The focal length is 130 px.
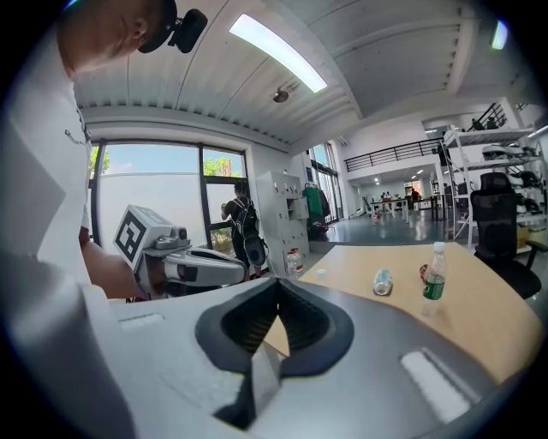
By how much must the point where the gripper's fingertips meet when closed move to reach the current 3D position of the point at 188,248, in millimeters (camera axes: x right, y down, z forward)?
(-148, -1, 87)

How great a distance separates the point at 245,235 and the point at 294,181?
150.6cm

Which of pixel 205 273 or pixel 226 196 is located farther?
pixel 226 196

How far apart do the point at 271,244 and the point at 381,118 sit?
10.232ft

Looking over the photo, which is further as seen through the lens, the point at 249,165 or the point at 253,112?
the point at 249,165

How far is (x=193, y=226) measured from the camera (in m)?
1.887

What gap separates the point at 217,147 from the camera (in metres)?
2.181

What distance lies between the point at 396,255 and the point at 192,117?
2.933 meters

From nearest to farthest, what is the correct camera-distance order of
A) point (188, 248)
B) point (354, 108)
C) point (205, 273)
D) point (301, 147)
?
point (205, 273)
point (188, 248)
point (354, 108)
point (301, 147)

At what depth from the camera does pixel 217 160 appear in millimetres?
2213

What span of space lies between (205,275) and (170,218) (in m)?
2.185

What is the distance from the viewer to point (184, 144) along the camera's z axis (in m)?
1.763

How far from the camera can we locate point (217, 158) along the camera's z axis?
2219 millimetres

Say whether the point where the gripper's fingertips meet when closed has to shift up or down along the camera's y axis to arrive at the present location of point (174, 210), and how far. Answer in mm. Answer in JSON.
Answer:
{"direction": "up", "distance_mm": 168}

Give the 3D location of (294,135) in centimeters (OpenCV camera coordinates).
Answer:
(36.0, -193.7, 271.0)

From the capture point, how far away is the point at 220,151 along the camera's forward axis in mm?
2250

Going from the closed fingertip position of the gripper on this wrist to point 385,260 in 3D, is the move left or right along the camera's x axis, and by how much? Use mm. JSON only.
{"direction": "right", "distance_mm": 668}

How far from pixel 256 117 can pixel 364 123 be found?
2.029 meters

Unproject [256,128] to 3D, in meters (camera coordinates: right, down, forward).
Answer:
(-0.448, -1.802, 2.275)

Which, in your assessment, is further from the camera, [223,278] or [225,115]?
[225,115]

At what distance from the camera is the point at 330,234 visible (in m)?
3.407

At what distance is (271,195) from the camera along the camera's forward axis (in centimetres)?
218.6

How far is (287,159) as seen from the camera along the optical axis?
314.9cm

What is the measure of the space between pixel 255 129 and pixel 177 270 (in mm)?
2916

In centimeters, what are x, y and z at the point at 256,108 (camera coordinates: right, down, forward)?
(-36.6, -179.5, 173.3)

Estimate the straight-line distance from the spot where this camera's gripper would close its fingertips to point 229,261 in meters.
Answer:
0.101

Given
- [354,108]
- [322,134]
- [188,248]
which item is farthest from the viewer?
[322,134]
